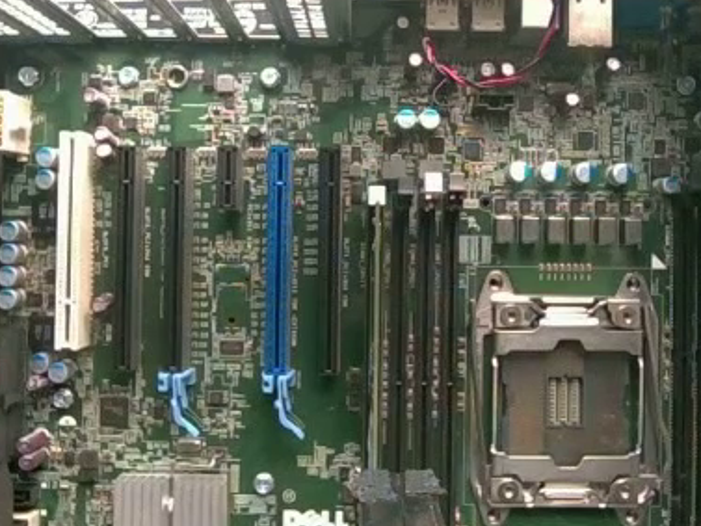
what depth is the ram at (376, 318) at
29.7 centimetres.
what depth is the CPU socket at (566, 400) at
29.9 centimetres.
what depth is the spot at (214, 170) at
30.1 centimetres.
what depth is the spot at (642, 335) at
29.3 centimetres.
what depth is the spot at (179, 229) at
29.3 centimetres.
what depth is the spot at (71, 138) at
28.8 centimetres.
